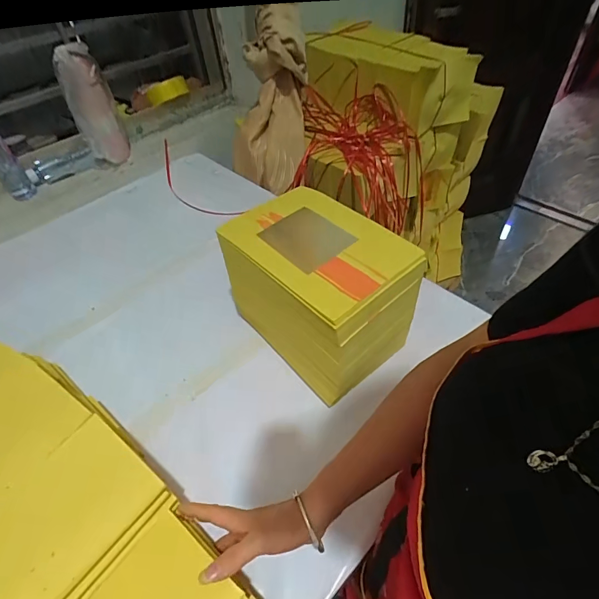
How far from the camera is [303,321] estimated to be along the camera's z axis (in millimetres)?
463

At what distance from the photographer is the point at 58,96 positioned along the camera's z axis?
900 mm

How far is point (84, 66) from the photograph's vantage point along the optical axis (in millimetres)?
831

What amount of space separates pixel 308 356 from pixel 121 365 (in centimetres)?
44.6

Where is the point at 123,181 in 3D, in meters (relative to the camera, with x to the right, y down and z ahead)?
(-0.480, -0.322, 1.018)

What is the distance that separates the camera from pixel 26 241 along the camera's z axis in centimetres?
95.3

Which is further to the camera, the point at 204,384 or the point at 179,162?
the point at 179,162

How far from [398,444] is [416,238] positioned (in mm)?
1127

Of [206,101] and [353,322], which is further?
[206,101]

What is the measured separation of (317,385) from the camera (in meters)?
0.54

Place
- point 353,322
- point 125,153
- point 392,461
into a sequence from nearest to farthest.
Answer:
point 392,461, point 353,322, point 125,153

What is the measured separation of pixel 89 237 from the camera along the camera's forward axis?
100.3 centimetres

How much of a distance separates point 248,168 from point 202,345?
0.57 metres

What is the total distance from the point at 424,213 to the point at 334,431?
3.446 ft

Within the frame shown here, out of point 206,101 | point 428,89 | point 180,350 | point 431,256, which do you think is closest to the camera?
point 180,350

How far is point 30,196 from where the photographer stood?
94.2 cm

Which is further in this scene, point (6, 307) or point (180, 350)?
point (6, 307)

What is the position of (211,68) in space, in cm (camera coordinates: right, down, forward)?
(-27.9, -73.1, 118.1)

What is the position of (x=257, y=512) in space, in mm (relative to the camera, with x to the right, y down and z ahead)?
(-41, 210, 369)

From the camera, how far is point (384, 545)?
39.6 cm

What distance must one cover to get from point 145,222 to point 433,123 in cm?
83.0

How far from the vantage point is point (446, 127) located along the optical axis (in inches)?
42.61

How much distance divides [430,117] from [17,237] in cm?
111.6
